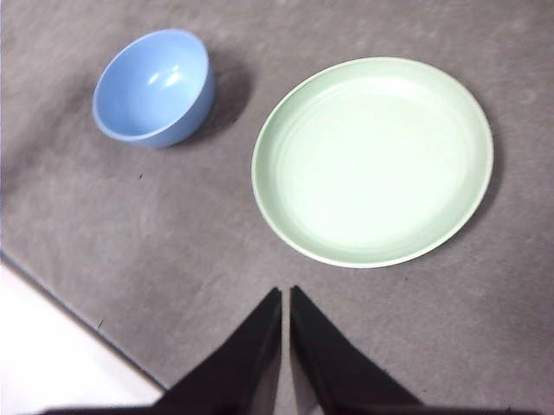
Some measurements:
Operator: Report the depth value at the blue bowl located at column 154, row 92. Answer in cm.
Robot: From where the picture was taken, the blue bowl located at column 154, row 92 is about 46.1 centimeters away.
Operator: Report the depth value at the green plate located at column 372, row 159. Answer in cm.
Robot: From where the picture was taken, the green plate located at column 372, row 159 is about 35.8 centimeters away.
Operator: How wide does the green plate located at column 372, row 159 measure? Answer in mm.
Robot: The width across the green plate located at column 372, row 159 works out to 202 millimeters.
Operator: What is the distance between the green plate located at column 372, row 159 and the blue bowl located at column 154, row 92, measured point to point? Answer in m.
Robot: Measured point to point, the green plate located at column 372, row 159 and the blue bowl located at column 154, row 92 are 0.271 meters apart.
